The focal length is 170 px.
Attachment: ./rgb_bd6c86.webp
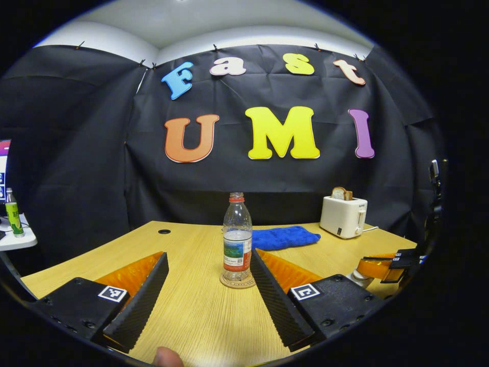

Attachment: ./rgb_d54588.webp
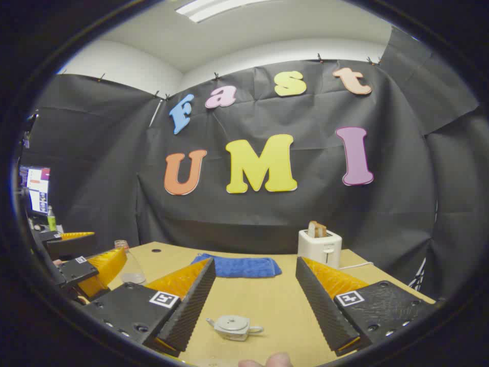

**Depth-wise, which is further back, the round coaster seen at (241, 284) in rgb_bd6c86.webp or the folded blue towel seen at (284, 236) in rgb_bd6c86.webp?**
The folded blue towel

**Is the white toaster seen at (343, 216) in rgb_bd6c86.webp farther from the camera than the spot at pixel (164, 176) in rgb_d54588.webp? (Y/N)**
N

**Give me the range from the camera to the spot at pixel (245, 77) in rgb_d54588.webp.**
37.7 in

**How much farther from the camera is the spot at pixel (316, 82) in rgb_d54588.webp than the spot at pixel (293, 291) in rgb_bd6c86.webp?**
26.4 in

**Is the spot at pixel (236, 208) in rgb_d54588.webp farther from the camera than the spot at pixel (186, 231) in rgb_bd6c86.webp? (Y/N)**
Y

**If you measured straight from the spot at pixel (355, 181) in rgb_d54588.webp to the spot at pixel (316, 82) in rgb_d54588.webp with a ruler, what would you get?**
28.2 in

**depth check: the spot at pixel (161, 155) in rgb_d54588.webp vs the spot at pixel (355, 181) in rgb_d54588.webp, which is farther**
The spot at pixel (161, 155) in rgb_d54588.webp

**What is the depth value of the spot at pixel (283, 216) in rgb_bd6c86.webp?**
27.3 in

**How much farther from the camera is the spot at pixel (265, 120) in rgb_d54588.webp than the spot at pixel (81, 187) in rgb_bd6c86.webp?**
14.8 in

